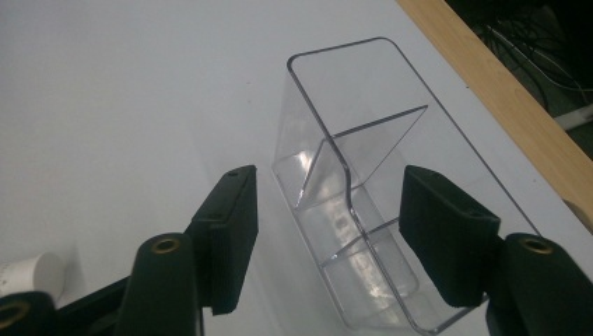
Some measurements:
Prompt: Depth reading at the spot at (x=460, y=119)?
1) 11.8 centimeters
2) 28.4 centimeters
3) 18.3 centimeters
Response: 2

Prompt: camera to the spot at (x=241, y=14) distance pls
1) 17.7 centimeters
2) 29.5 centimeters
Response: 2

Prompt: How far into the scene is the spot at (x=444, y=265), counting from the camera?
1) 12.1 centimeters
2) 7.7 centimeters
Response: 2

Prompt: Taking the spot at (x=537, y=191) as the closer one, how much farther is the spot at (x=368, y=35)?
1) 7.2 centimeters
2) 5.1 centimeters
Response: 2

